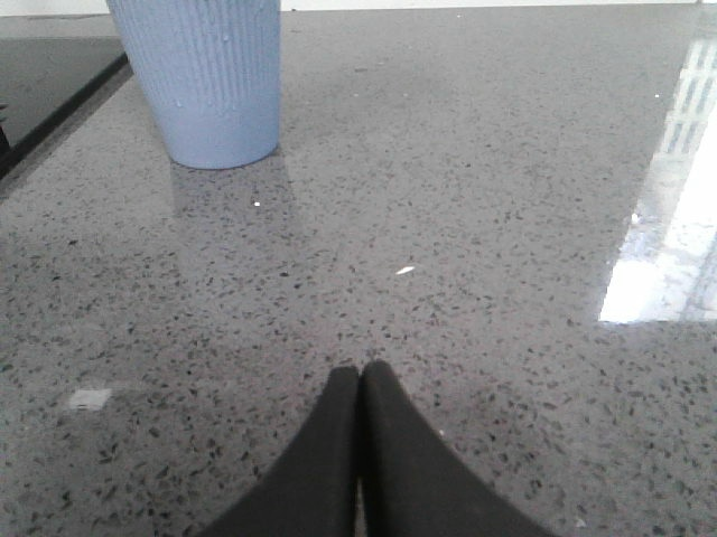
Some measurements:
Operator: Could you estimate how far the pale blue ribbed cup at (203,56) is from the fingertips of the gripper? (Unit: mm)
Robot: Around 170 mm to the pale blue ribbed cup at (203,56).
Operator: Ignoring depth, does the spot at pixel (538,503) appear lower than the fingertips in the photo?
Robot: Yes.
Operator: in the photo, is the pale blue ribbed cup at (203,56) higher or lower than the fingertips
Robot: The pale blue ribbed cup at (203,56) is higher in the photo.
